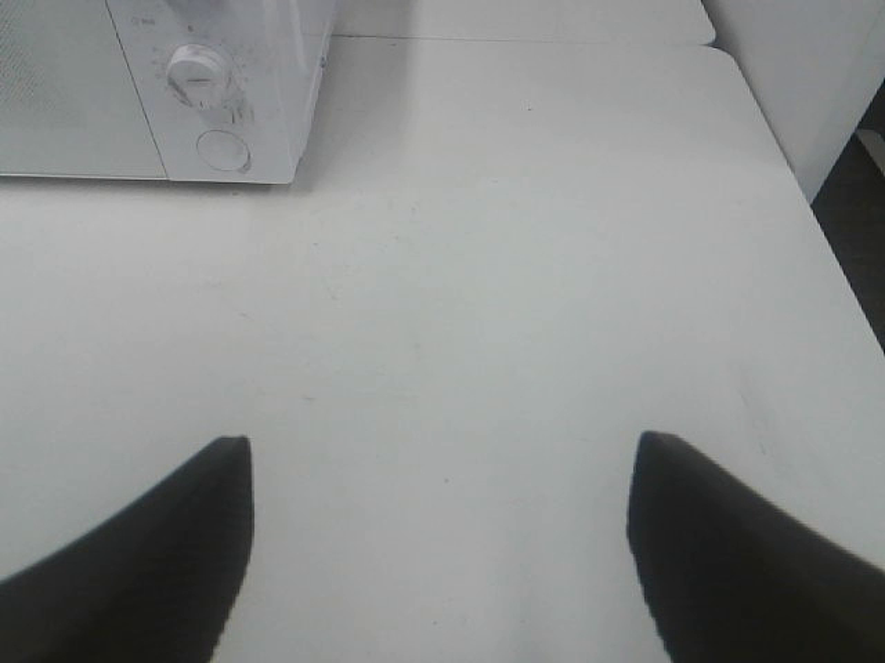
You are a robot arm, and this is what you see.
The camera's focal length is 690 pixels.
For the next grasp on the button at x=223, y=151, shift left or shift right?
left

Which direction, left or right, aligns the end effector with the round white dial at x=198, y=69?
left

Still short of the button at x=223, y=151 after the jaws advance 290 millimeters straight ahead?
Yes.

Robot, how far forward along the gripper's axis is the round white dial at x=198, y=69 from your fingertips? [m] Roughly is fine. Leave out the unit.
0.35

